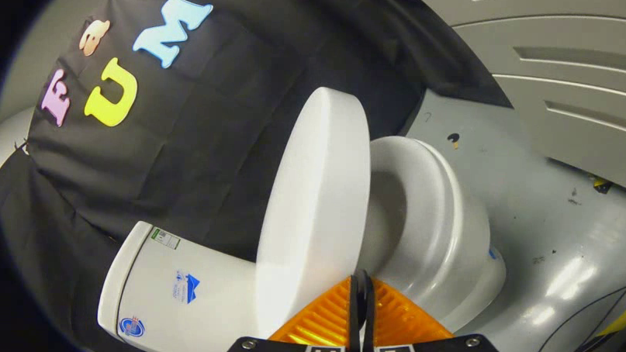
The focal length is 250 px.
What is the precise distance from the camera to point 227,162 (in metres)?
1.047

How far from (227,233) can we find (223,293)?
28.78 inches

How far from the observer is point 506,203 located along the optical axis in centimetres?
48.4

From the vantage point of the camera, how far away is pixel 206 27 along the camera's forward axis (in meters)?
0.875

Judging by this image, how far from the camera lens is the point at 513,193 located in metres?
0.478

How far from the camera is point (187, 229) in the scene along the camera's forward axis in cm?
107.5

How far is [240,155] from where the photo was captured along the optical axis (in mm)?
1047

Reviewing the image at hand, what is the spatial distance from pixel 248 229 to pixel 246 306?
28.94 inches

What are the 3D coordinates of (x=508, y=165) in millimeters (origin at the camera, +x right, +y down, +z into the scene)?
(501, -31, 517)

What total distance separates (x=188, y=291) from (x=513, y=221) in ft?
2.344

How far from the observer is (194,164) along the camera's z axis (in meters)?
1.025

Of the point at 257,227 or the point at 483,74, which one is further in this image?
the point at 257,227

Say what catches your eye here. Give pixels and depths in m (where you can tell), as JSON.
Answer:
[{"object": "seat", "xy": [440, 217], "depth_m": 0.204}, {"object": "shiny grey floor", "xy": [552, 232], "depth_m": 0.345}, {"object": "black booth cloth", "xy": [234, 116], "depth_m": 1.002}, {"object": "tank", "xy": [172, 291], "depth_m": 0.367}, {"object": "open bowl", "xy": [389, 209]}]

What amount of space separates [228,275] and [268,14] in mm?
1110

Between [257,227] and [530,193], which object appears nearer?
[530,193]

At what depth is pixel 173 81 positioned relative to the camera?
0.926m

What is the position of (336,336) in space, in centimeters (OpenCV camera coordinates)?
(0.5, 7.3, 8.2)

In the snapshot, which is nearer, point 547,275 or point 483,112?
point 547,275
